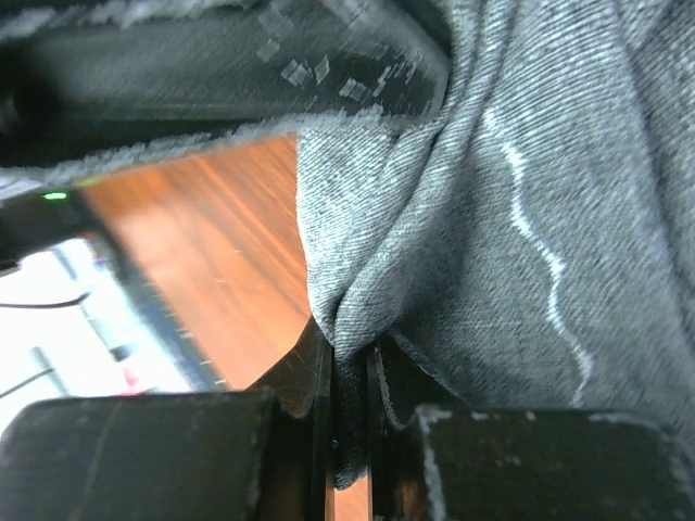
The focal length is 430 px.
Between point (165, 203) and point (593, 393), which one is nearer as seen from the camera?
point (593, 393)

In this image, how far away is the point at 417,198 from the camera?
0.093 metres

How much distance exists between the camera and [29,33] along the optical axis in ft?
0.209

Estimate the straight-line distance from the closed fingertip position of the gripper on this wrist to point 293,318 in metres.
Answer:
0.068

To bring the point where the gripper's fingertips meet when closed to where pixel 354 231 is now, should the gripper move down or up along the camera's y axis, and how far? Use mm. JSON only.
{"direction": "up", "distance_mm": 26}

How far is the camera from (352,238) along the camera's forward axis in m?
0.100

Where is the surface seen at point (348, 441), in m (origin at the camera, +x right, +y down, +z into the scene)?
(-0.002, 0.043, 0.104)

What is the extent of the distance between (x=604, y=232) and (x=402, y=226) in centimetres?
4.0

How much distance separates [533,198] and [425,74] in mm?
32

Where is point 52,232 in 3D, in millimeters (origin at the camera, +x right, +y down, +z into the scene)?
(-318, -36, 443)

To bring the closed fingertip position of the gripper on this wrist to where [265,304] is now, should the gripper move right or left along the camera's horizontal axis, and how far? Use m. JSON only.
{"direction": "left", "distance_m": 0.047}

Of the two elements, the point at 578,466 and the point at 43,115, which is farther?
the point at 43,115

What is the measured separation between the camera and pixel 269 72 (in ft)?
0.230

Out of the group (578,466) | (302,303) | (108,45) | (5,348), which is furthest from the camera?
(5,348)

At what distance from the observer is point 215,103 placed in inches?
2.85

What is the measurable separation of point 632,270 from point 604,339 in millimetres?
17

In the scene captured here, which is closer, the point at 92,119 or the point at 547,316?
the point at 92,119

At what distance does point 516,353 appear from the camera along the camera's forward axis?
105mm

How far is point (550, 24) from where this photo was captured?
7.0 cm

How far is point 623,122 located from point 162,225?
29.4cm

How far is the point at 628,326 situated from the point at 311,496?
0.070 metres

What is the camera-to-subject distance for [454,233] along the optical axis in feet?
0.330

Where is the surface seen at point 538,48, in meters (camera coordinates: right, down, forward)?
(0.031, -0.038, 0.073)

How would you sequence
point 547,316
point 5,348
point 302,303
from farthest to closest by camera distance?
point 5,348 → point 302,303 → point 547,316

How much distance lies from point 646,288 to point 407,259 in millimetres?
48

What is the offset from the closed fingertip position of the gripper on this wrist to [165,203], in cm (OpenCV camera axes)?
(-12.1, -5.9, 12.3)

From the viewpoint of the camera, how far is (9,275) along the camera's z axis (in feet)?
1.387
